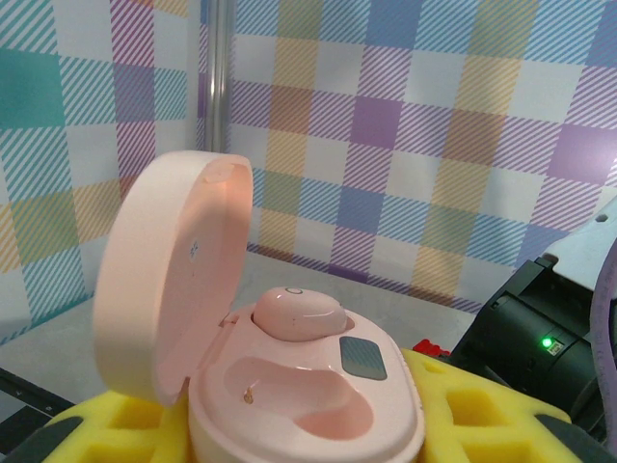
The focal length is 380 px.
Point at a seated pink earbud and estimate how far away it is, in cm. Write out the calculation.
Position in the image: (292, 313)
Edges: (253, 314), (345, 314)
Apparent span = 345 - 253 = 92 px
Actual span: about 2.1 cm
Depth = focal length * actual span / apparent span = 380 * 2.1 / 92 = 8.7 cm
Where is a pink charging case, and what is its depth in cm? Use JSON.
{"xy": [335, 397], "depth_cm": 6.5}
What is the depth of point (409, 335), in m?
0.59
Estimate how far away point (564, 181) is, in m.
0.64
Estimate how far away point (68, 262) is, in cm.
56.3
